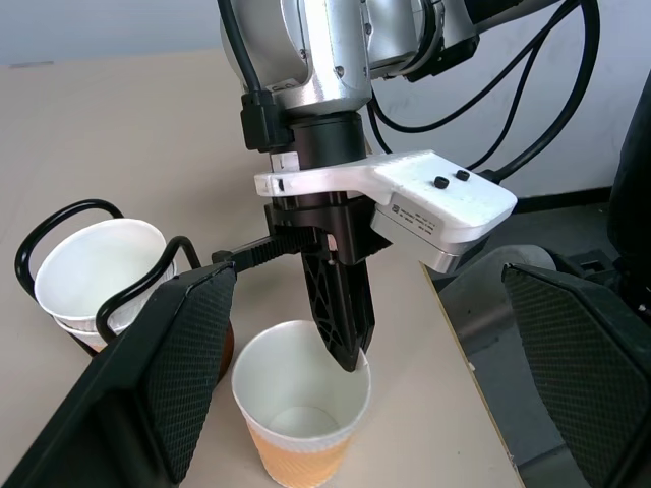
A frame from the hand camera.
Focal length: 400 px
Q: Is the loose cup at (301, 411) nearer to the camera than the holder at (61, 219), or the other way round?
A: The holder
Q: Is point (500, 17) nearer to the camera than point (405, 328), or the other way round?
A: Point (500, 17)
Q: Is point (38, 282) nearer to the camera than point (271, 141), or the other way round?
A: Point (271, 141)
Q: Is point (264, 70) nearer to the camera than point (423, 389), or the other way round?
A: Point (264, 70)
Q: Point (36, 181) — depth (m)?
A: 0.435m
